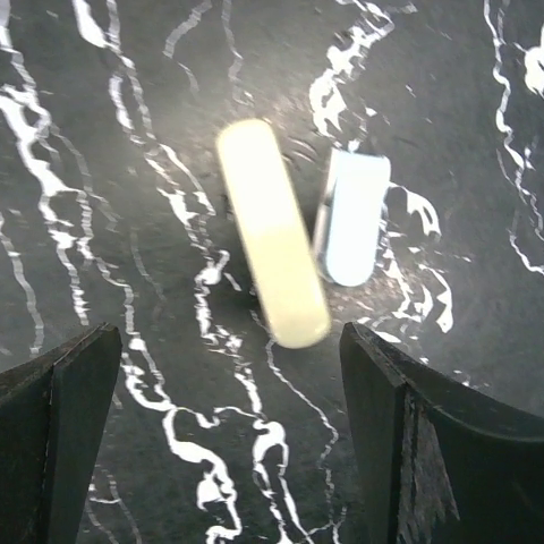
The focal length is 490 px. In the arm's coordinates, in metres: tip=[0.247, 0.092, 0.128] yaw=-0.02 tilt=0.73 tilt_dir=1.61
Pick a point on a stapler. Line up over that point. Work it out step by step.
Stapler: pixel (355, 221)
Where the gripper would land: (246, 277)
Gap right in the picture ≈ 0.051 m
Gap up in the picture ≈ 0.031 m
Picture right, in the arm's axes = (cos(yaw), sin(yaw)) = (cos(-0.02), sin(-0.02)) = (1.000, -0.020)
Picture up, in the arm's axes = (-sin(yaw), cos(yaw)) = (0.020, 1.000)
Move = gap right × picture right + gap up × picture up = 0.051 × (1.000, -0.020) + 0.031 × (0.020, 1.000) = (0.052, 0.030) m
Goal = tip + move = (0.247, 0.092) + (0.052, 0.030) = (0.299, 0.122) m
Distance to move = √(0.052² + 0.030²) = 0.060 m
Lined up already (within 0.02 m)? 0.060 ≥ 0.02, so no
